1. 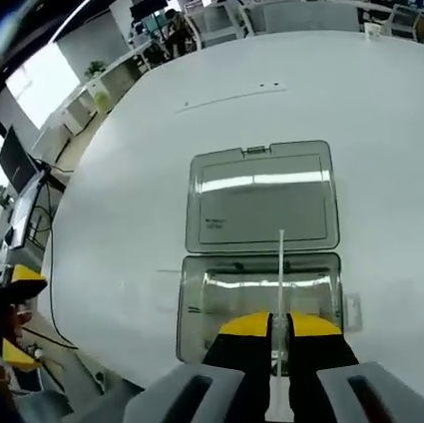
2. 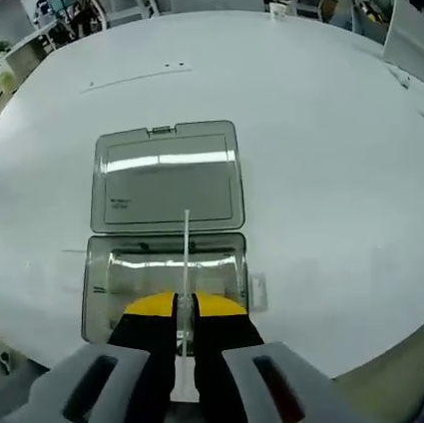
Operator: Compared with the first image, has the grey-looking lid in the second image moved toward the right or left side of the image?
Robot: left
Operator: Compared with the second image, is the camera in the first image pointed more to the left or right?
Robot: left
